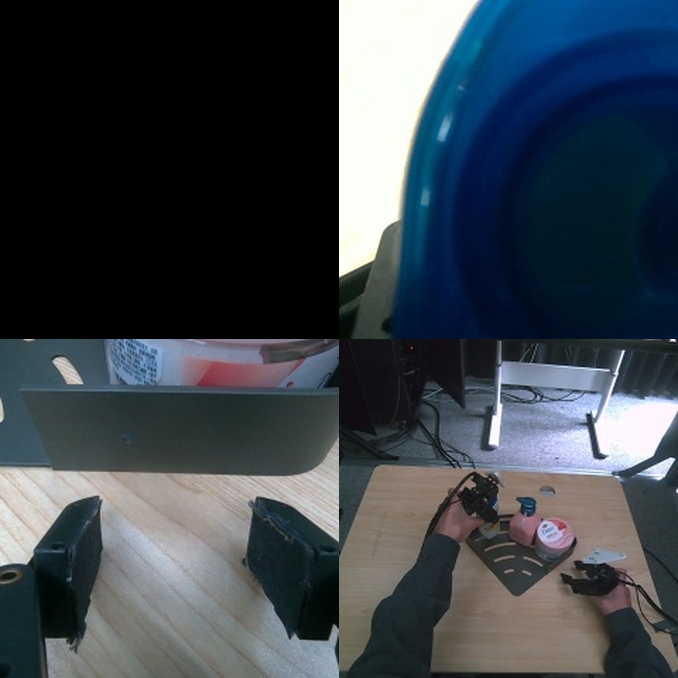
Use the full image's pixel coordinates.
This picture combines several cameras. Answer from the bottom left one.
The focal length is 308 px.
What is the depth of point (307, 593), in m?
0.065
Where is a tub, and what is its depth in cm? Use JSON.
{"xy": [213, 360], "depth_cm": 8.8}
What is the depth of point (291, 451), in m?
0.114
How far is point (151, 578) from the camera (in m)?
0.105
